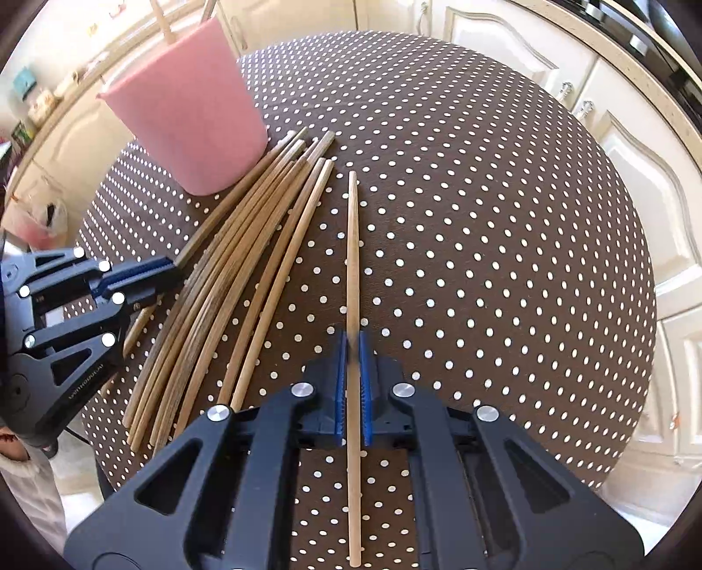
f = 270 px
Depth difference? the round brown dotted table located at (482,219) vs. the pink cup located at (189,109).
35 mm.
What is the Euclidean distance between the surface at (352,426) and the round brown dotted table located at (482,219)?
124 mm.
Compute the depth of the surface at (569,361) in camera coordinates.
103 mm.
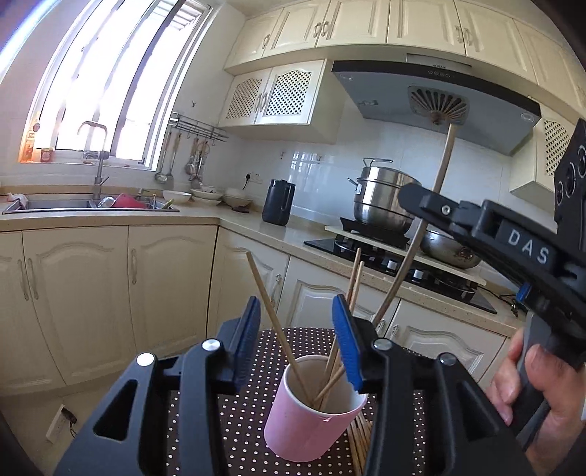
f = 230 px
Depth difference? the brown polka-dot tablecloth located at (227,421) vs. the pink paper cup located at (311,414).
53 mm.
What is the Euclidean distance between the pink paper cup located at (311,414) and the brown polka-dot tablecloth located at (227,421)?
127 mm.
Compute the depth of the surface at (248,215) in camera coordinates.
1287 mm.
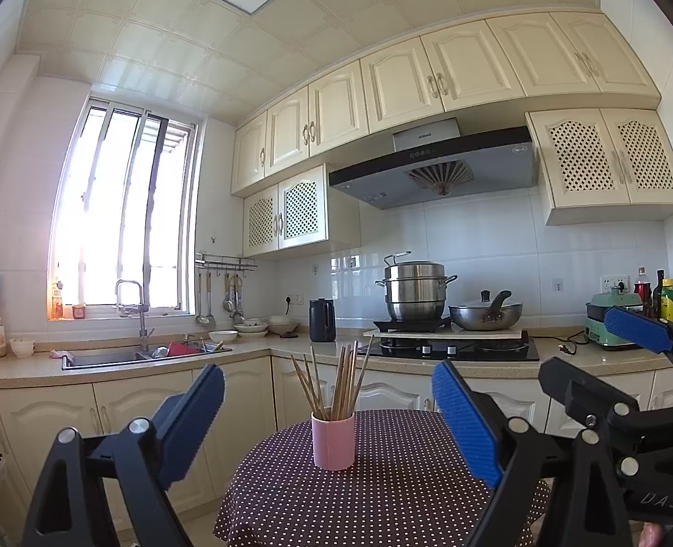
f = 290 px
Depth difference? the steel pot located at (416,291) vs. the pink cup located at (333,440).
695 mm.
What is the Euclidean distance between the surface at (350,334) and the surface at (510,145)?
1328 mm.
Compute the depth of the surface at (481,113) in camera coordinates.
956 mm.
